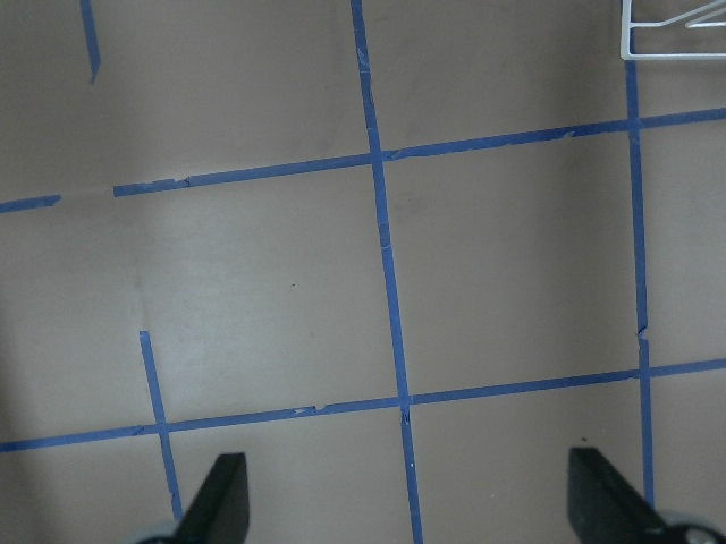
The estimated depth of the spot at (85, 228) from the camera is 50.3 cm.
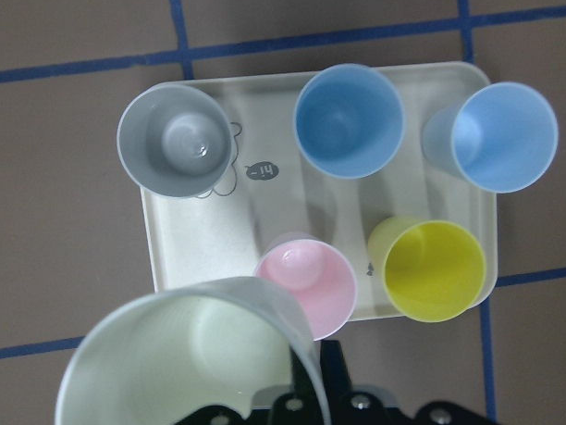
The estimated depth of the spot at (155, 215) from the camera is 37.2 cm.
